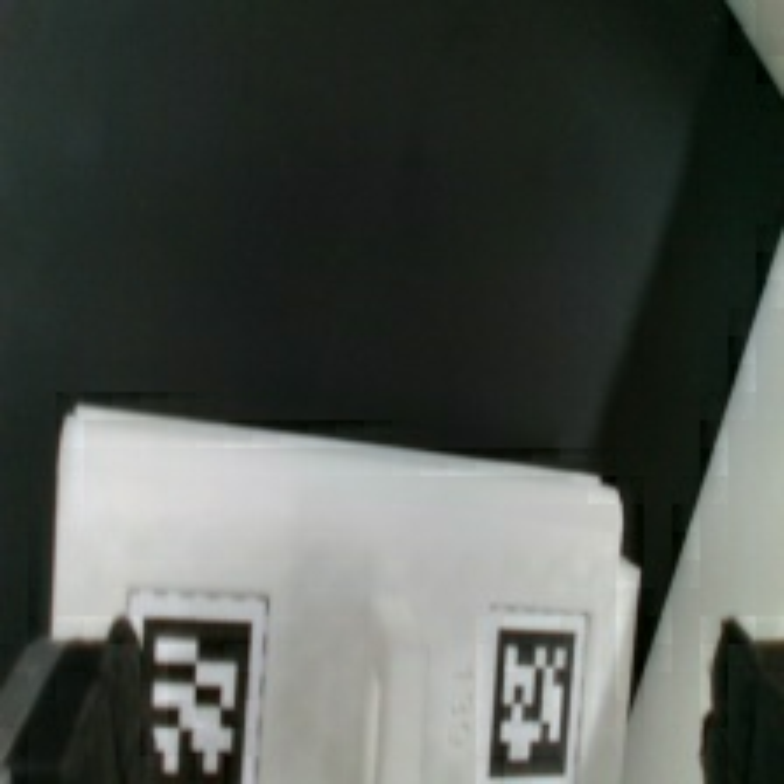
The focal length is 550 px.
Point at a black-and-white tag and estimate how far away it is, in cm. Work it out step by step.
Location: (201, 656)
Edge pixels: (152, 687), (260, 687)
Size in pixels = 260 - 152 = 108 px
True size ~ 2.0 cm
Distance from the camera = focal length * true size / size in pixels = 550 * 2.0 / 108 = 10.2 cm
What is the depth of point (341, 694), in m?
0.115
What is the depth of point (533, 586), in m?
0.126
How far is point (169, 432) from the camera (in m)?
0.106
